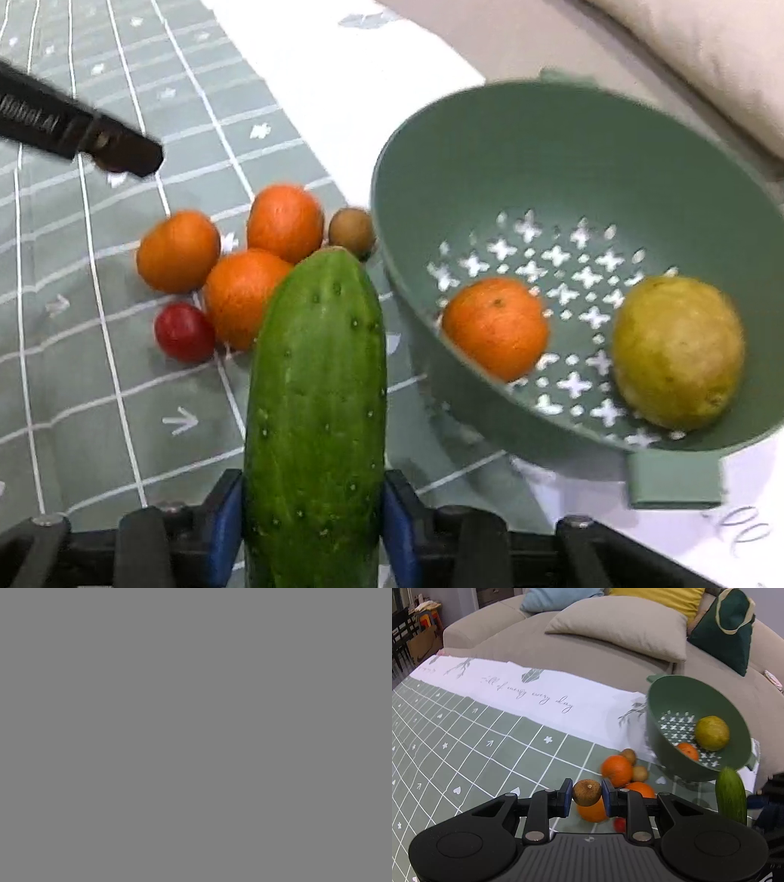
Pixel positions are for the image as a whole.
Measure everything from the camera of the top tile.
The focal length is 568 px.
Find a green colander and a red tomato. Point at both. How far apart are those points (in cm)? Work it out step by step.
Green colander: pixel (489, 158), depth ≈ 26.4 cm
Red tomato: pixel (185, 332), depth ≈ 25.0 cm
Difference across the image ≈ 17.0 cm
Depth difference = 26.4 - 25.0 = 1.4 cm
Straight-line distance = √(difference across the image² + depth difference²) = √(17.0² + 1.4²) = 17.1 cm
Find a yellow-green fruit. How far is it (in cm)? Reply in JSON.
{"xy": [678, 350], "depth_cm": 18.4}
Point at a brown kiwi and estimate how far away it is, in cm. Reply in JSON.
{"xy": [351, 230], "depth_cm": 27.8}
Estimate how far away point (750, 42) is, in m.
0.288
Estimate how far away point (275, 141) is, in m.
0.357
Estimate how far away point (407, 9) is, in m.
0.471
